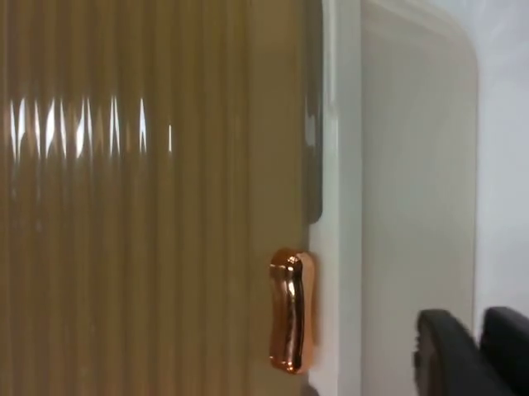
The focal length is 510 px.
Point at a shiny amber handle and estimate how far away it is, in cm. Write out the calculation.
Pixel: (291, 266)
Endpoints: (292, 250), (292, 373)
Apparent size = 373 - 250 = 123 px
Real size ~ 4.6 cm
Distance from the camera = focal length * real size / apparent size = 510 * 4.6 / 123 = 19.1 cm
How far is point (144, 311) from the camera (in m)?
0.172
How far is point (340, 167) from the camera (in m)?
0.175
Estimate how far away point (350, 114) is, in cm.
17.3
